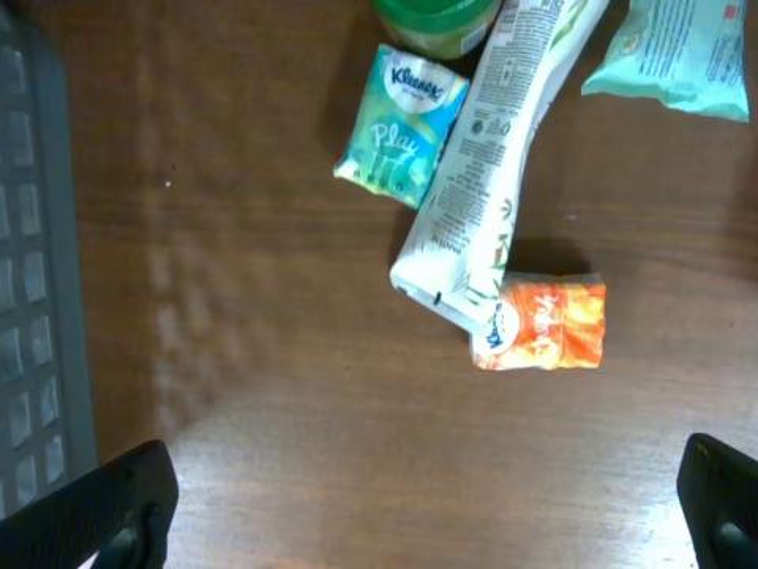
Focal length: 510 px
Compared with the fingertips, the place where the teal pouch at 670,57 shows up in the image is higher.
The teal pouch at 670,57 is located 23.7 centimetres from the end effector's fingertips.
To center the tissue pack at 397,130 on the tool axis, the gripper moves 1.8 centimetres to the left and 2.7 centimetres up.
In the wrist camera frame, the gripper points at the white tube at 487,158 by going up.
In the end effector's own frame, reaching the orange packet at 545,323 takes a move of 6.5 centimetres to the right, 7.5 centimetres down and 18.1 centimetres forward.
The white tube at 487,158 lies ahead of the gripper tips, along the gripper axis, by 19.0 centimetres.
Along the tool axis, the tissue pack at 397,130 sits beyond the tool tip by 20.6 centimetres.
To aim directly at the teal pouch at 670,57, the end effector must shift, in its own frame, up.
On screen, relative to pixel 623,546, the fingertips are higher.
